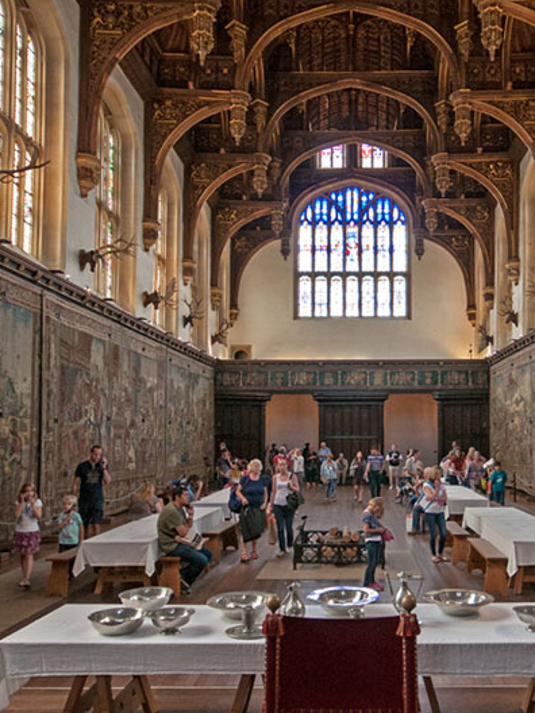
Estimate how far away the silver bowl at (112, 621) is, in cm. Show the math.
Opposite edges: (88, 620), (143, 620)
Real size ~ 30.0 cm
Size in the image = 143 - 88 = 55 px
Focal length ~ 750 px
Depth = focal length * real size / size in the image = 750 * 30.0 / 55 = 409.1 cm
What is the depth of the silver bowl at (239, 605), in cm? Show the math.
Opposite edges: (207, 599), (272, 597)
Real size ~ 38.3 cm
Size in the image = sqrt((272 - 207)**2 + (599 - 597)**2) = 65 px
Depth = focal length * real size / size in the image = 750 * 38.3 / 65 = 441.9 cm
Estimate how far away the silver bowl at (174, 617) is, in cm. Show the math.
Opposite edges: (153, 625), (194, 609)
Real size ~ 24.1 cm
Size in the image = sqrt((194 - 153)**2 + (625 - 609)**2) = 44 px
Depth = focal length * real size / size in the image = 750 * 24.1 / 44 = 410.8 cm
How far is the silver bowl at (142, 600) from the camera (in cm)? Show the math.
Opposite edges: (119, 598), (173, 594)
Real size ~ 32.6 cm
Size in the image = sqrt((173 - 119)**2 + (598 - 594)**2) = 54 px
Depth = focal length * real size / size in the image = 750 * 32.6 / 54 = 452.8 cm
